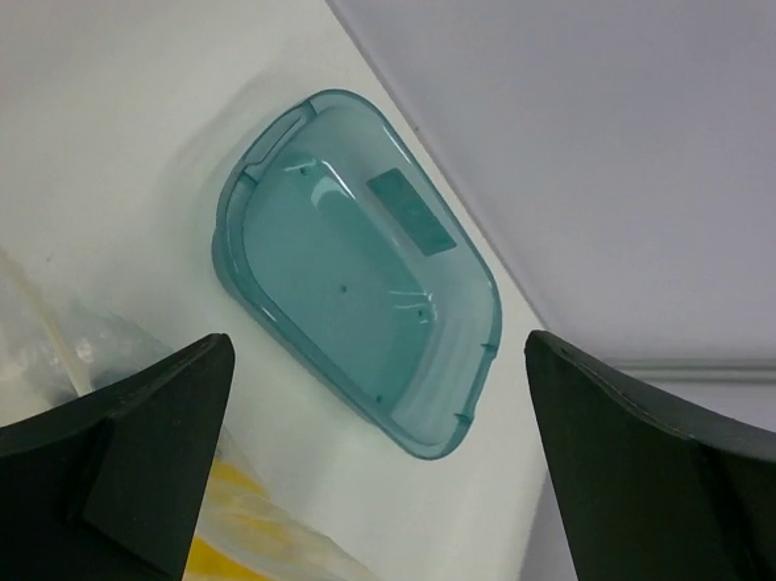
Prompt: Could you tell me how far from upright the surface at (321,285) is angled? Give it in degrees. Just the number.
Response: 89

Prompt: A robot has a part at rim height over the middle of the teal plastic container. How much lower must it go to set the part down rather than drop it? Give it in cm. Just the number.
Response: 8.1

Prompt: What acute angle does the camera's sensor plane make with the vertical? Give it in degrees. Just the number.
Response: 43

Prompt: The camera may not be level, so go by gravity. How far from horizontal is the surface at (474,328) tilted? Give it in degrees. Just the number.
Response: 74

